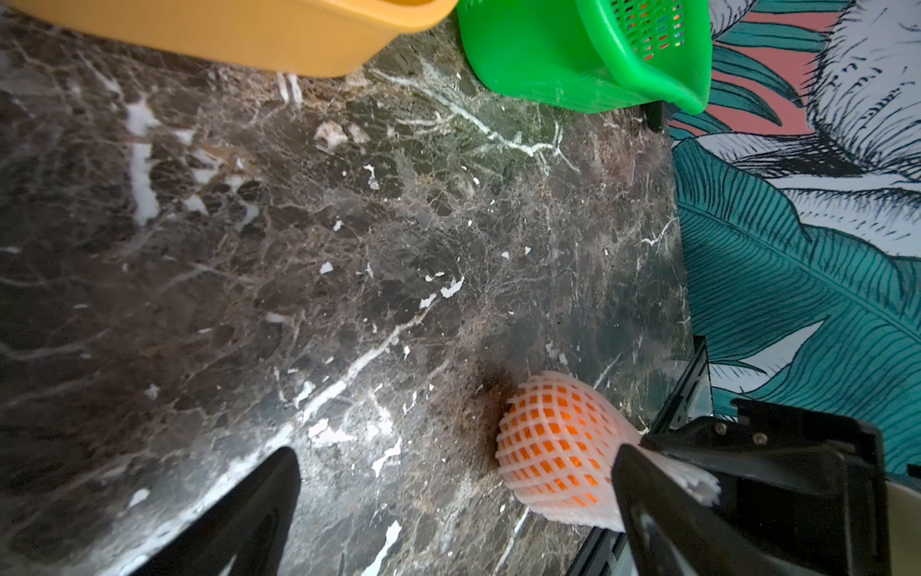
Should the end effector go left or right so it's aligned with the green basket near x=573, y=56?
Should be right.
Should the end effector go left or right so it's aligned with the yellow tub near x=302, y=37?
Should be left.
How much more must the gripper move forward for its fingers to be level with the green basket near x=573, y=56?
14.3 cm from the fingertips.
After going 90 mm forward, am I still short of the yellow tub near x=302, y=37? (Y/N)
N.
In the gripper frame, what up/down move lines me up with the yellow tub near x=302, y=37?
For the arm to point straight at the yellow tub near x=302, y=37, its up/down shift in gripper coordinates is 10.7 cm up.
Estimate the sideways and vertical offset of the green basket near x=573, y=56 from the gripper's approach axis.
You'd move 6.6 cm to the right and 11.0 cm up.
